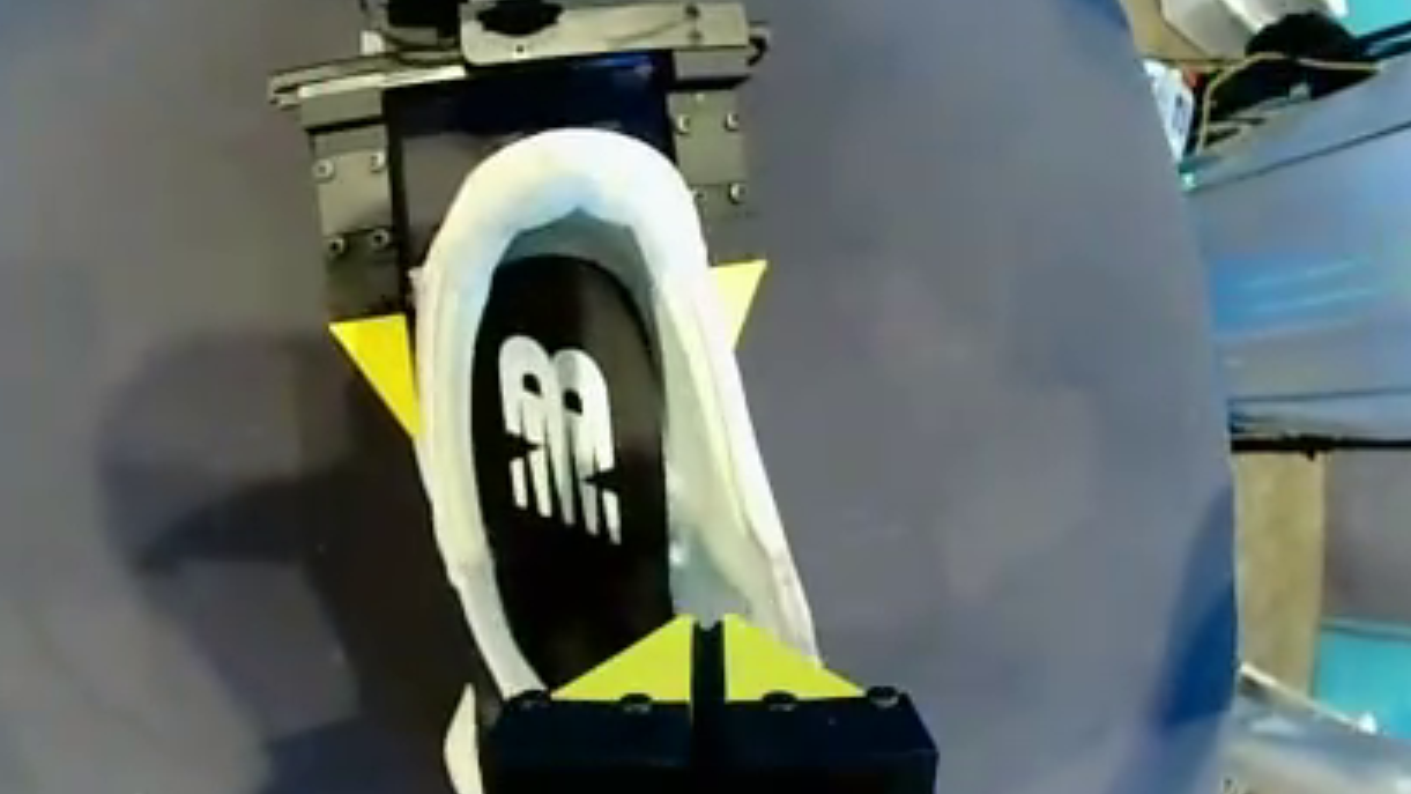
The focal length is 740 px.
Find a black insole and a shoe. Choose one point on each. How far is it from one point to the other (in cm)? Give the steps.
Black insole: at (566, 383), depth ≈ 19.3 cm
Shoe: at (591, 462), depth ≈ 19.6 cm
Offset in the image plane ≈ 2.3 cm
Depth offset = 19.6 − 19.3 = 0.3 cm
Straight-line distance = √(offset in the image plane² + depth offset²) = √(2.3² + 0.3²) = 2.3 cm
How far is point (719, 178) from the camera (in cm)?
19.4
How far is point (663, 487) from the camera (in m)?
0.203
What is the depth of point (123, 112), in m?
0.189
